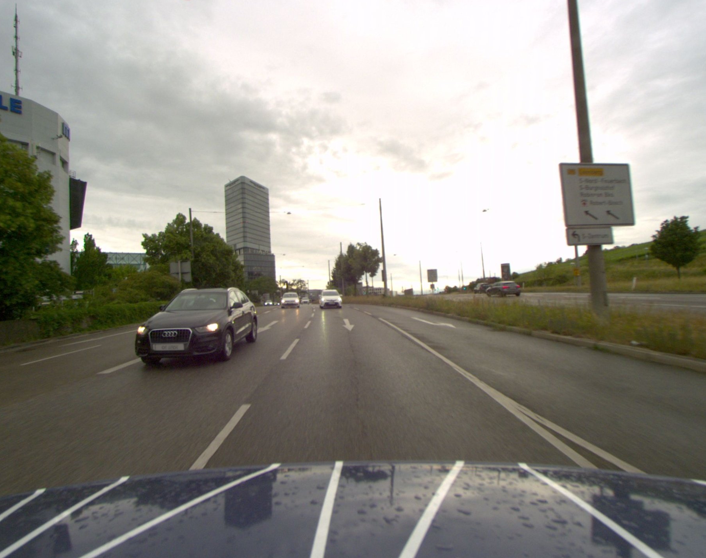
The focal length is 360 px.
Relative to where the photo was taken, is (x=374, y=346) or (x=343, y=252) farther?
(x=343, y=252)

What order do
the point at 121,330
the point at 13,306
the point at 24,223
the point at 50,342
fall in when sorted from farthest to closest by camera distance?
the point at 121,330, the point at 13,306, the point at 50,342, the point at 24,223

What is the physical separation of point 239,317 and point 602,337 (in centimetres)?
870

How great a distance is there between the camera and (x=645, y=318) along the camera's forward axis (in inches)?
392

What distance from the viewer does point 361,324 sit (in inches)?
614

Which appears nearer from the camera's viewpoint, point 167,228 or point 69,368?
point 69,368

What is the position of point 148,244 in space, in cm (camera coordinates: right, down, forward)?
(-2204, -371, 3751)

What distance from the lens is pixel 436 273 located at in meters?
78.7

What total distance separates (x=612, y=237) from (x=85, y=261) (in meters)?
74.8

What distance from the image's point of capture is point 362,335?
39.6 ft

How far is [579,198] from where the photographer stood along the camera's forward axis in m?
10.1

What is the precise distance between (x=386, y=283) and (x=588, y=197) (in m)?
31.2

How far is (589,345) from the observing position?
8.59m

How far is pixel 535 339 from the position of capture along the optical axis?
995 centimetres

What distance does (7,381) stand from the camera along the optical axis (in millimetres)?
7241

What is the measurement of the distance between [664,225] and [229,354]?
156 feet

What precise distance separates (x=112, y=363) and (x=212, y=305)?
273 cm

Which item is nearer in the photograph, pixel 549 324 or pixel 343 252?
pixel 549 324

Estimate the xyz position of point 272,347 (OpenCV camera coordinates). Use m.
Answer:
(-2.26, 1.92, 9.85)

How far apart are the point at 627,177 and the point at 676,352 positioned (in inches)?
241

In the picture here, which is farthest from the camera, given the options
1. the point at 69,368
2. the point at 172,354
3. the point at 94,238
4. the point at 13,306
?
the point at 94,238

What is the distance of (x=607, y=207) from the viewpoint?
10.3 metres

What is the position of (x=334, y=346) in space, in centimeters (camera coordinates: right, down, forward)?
(-55, 189, 993)
